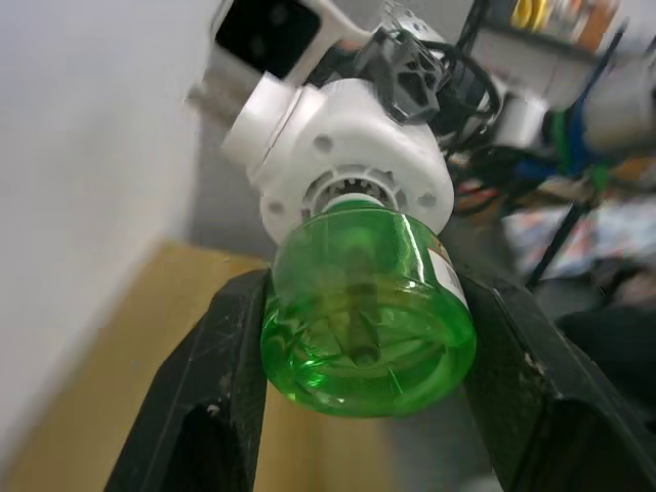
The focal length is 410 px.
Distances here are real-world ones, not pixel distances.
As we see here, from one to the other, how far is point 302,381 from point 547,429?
0.144 ft

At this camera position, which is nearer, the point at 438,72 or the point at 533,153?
the point at 438,72

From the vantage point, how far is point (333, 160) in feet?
0.38

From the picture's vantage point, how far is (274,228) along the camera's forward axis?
5.20 inches

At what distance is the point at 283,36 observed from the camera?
0.18 meters

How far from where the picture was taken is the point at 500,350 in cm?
6.9

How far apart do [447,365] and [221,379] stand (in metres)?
0.04

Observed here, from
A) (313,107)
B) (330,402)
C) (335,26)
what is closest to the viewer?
(330,402)

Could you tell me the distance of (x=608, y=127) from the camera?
0.28m

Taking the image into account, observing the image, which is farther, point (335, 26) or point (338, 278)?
point (335, 26)

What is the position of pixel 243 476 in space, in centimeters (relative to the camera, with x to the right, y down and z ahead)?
(-1.3, 3.8, 6.5)

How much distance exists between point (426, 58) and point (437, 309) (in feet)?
0.34

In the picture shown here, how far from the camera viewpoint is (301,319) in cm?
7.4

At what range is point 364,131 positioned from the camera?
0.11m

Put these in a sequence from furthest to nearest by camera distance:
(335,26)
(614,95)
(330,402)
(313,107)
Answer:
1. (614,95)
2. (335,26)
3. (313,107)
4. (330,402)

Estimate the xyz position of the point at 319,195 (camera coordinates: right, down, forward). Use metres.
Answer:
(-0.002, -0.014, 0.120)

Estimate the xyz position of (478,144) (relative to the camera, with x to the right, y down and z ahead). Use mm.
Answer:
(123, -81, 328)

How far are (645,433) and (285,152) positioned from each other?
0.321ft

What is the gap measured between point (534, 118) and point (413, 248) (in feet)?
0.96

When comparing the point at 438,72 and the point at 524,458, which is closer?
the point at 524,458

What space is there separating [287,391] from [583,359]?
5.4 cm

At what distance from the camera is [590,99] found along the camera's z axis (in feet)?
0.95

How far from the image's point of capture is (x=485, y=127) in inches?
12.45
